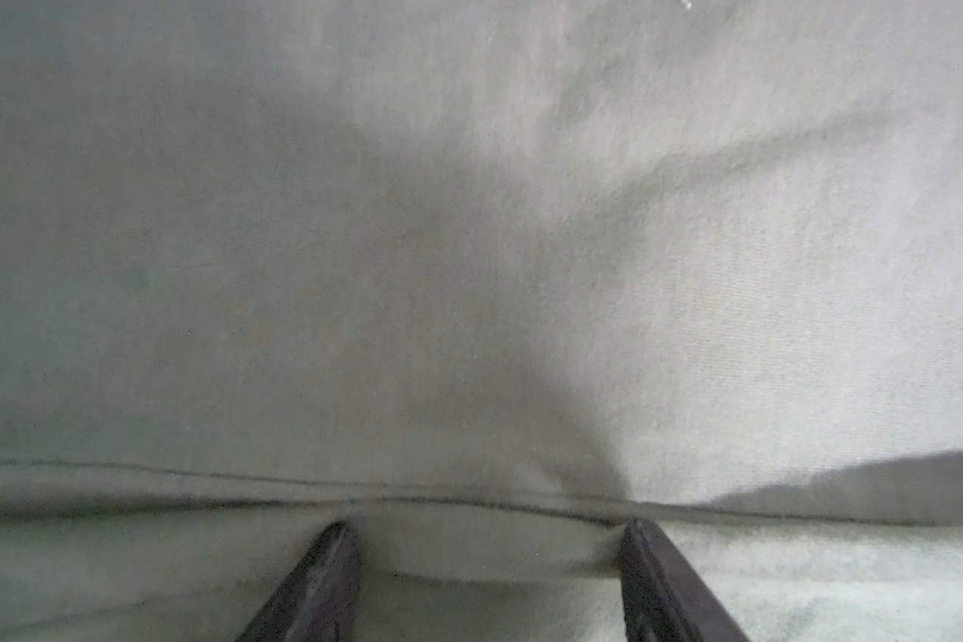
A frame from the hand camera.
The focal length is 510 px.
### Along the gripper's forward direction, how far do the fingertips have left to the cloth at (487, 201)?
3.5 centimeters or so.

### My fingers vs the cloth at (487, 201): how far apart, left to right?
Maybe 0.1 centimeters right.

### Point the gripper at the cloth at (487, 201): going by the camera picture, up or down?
Shift up.

